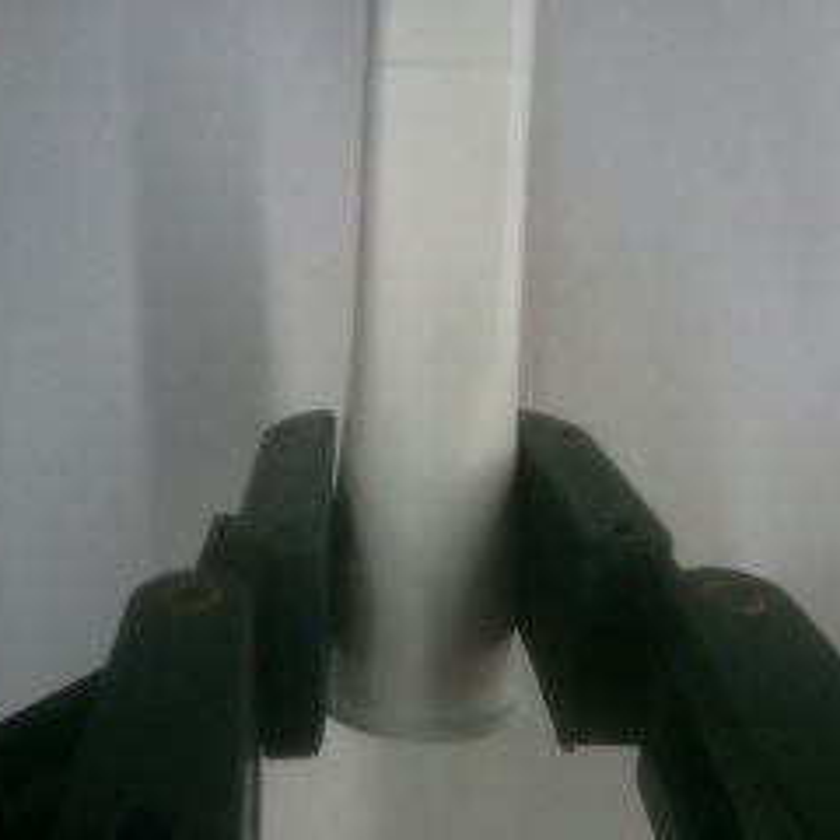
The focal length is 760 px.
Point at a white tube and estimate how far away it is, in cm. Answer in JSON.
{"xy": [421, 649], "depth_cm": 7.5}
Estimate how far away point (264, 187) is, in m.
0.169
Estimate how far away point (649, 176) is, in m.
0.197
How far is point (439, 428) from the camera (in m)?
0.076
